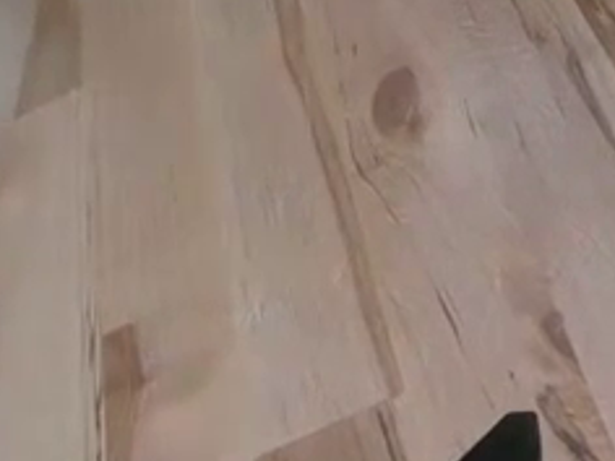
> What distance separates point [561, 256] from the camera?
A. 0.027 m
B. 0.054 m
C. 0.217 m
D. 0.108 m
C
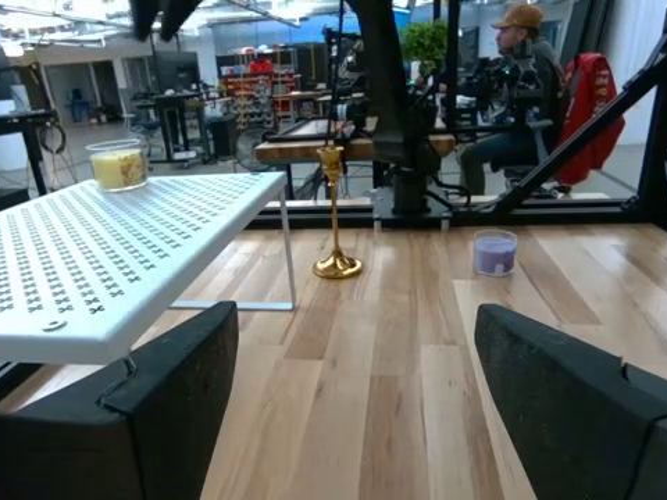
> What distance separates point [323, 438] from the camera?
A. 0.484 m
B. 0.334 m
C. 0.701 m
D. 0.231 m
B
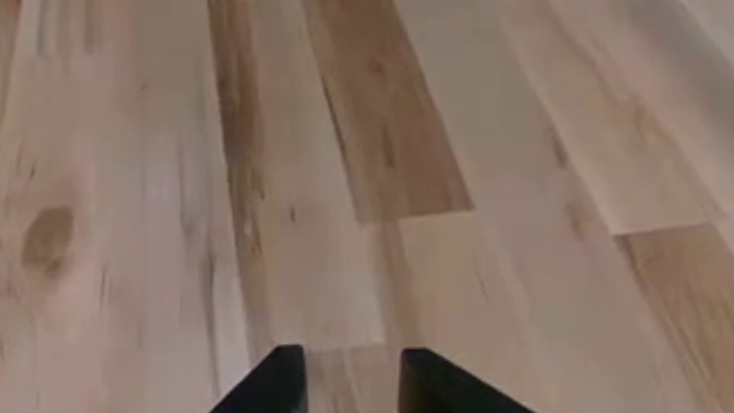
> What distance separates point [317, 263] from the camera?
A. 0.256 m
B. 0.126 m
A
